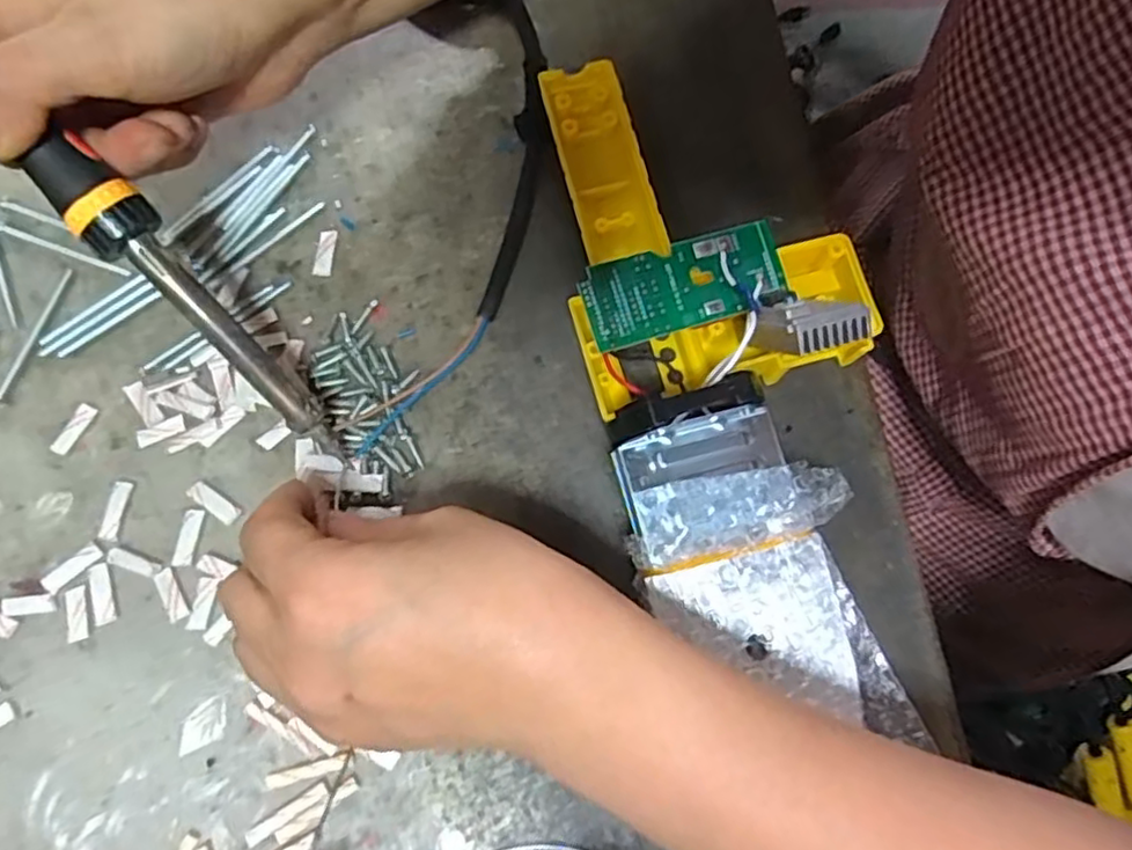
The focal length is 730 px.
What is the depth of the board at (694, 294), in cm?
28.3
